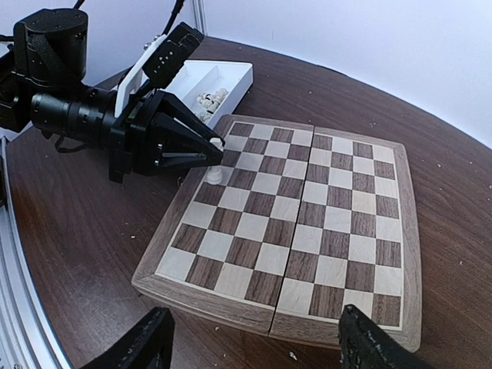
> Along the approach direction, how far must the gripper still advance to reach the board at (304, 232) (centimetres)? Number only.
16
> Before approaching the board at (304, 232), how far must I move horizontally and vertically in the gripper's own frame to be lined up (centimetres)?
right by 5 and down by 6
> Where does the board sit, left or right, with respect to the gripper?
right
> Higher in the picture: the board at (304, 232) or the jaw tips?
the board at (304, 232)
